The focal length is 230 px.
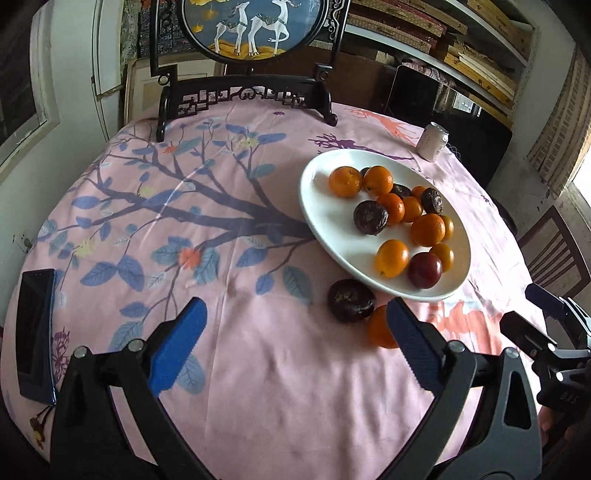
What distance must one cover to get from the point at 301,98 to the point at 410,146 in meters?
0.301

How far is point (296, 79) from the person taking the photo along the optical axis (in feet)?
1.386

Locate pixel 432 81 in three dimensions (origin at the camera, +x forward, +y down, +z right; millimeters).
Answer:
(820, -796, 710)

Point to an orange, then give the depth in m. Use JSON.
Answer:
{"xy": [380, 328], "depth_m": 0.169}

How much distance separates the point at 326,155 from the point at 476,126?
1.325m

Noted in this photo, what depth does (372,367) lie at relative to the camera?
0.559ft

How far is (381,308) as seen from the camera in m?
0.183

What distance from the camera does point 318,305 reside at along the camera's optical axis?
8.01 inches

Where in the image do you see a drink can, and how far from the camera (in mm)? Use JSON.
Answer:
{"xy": [433, 141], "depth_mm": 432}

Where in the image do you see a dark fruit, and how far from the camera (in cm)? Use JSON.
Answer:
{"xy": [350, 300], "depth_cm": 19.4}

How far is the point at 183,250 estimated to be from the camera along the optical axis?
0.213m

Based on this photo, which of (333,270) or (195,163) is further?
(195,163)

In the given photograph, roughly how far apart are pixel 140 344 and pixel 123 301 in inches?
5.70

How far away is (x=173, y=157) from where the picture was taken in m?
0.312

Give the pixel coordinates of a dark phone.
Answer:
(35, 332)

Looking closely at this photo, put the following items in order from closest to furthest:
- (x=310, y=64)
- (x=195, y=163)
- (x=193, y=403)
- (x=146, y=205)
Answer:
(x=193, y=403), (x=146, y=205), (x=195, y=163), (x=310, y=64)

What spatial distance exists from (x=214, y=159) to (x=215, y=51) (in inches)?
9.27

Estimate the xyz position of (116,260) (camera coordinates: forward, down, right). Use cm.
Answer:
(18.7, 2.8, -19.2)

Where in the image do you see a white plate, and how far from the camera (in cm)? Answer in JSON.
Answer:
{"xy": [325, 221], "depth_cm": 25.8}

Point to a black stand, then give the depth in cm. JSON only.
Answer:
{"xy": [255, 92], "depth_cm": 41.9}

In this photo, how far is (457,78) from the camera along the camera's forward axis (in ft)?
2.835

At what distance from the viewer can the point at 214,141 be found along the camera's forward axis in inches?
13.64

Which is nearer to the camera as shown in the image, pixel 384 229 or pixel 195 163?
pixel 384 229
